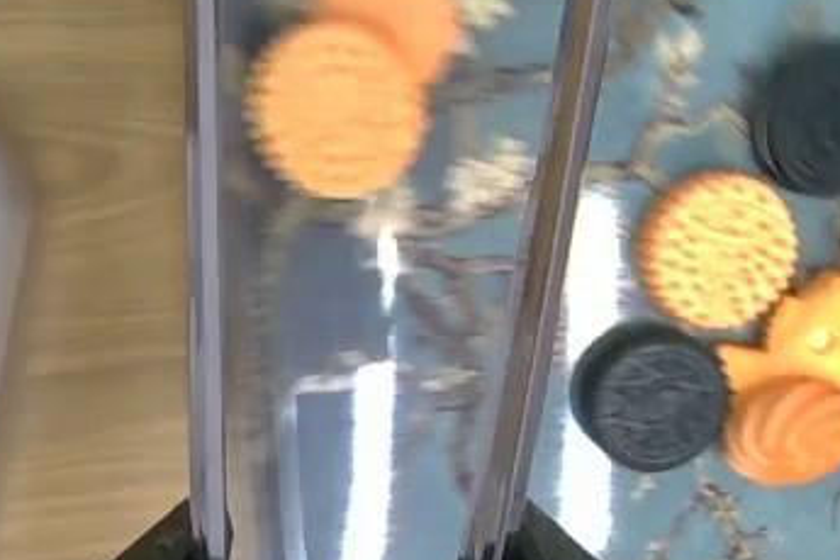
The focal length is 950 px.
<question>To stack the round orange cookie at <334, 103> on top of the black cookie at <646, 388>, which way across the picture must the round orange cookie at <334, 103> be moved, right or left?</question>
<answer>right</answer>
<question>To bring the round orange cookie at <334, 103> toward the black cookie at <646, 388>, should the gripper drag it rightward in the image?</question>
<answer>yes</answer>
